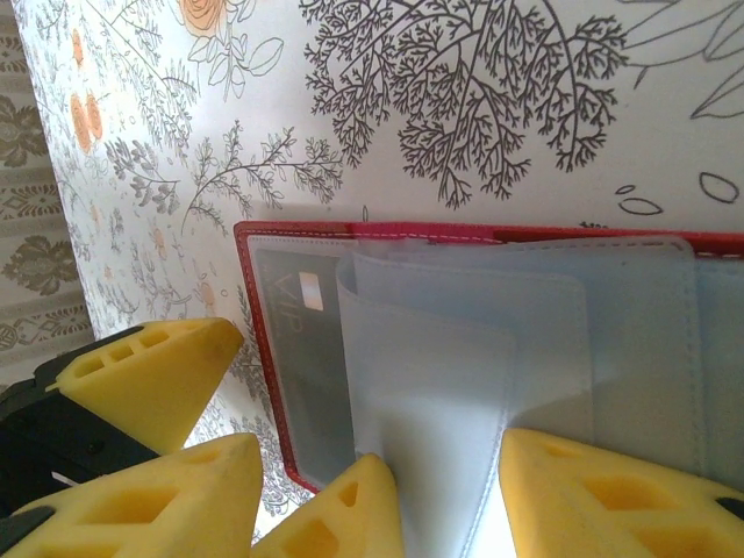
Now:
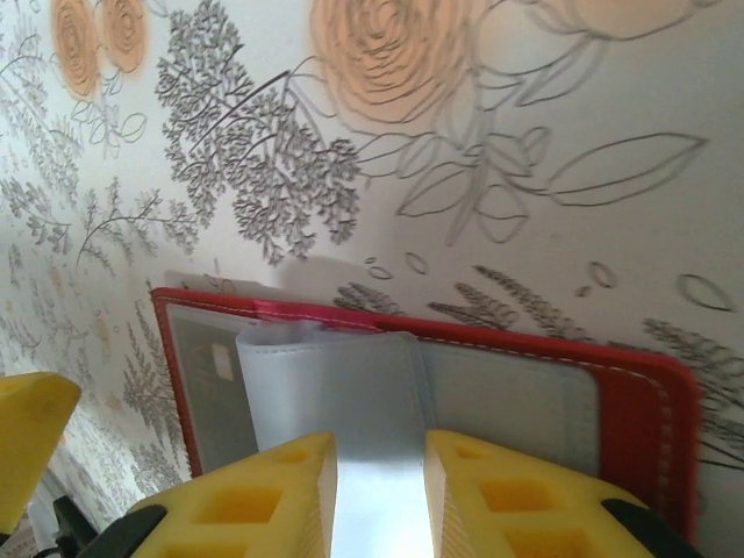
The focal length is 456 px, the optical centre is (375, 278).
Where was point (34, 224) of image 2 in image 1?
[138, 185]
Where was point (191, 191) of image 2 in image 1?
[337, 124]
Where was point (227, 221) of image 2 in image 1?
[387, 156]
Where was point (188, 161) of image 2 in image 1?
[338, 86]
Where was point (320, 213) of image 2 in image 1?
[543, 130]
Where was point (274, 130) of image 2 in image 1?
[477, 25]
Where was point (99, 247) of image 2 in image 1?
[210, 203]
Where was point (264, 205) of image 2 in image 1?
[448, 129]
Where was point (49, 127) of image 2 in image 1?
[161, 75]
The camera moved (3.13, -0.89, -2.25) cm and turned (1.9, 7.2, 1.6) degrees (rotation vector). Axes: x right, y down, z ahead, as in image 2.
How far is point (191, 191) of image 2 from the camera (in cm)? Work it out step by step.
Match in image 1: (337, 124)
Lens distortion: small
Corrected for the turn = (337, 124) rotated by (-1.9, -7.2, -1.6) degrees = (275, 140)
Shift in x = 275 − 191 = 84 px
Pixels from centre = 275 − 375 = -100 px
Depth = (focal length × move right − pixels from centre × move ahead) ÷ shift = (456 × 3.13 − (-100) × (-2.25)) ÷ 84 = (1427.28 − 225) ÷ 84 = 1202.28 ÷ 84 = 14.3 cm
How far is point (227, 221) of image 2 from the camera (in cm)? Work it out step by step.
Match in image 1: (387, 156)
Lens distortion: small
Corrected for the turn = (387, 156) rotated by (-1.9, -7.2, -1.6) degrees = (326, 172)
Shift in x = 326 − 227 = 99 px
Pixels from centre = 326 − 375 = -49 px
Depth = (focal length × move right − pixels from centre × move ahead) ÷ shift = (456 × 3.13 − (-49) × (-2.25)) ÷ 99 = (1427.28 − 110.25) ÷ 99 = 1317.03 ÷ 99 = 13.3 cm
